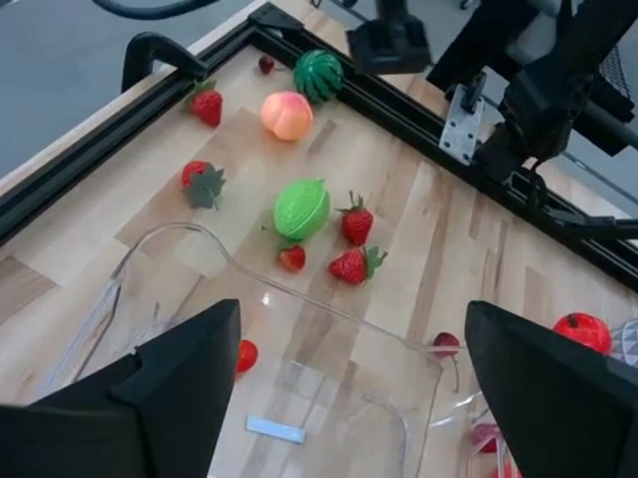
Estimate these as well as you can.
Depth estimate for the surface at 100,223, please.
Close to 34.5 cm.

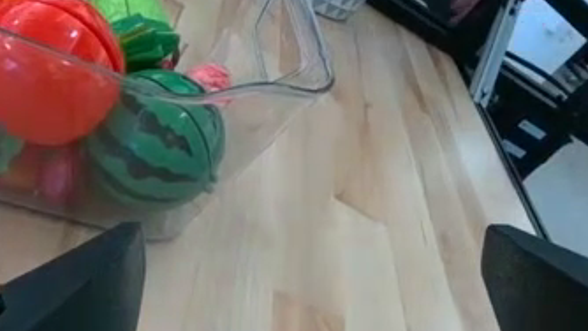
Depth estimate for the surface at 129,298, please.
Close to 9.5 cm.

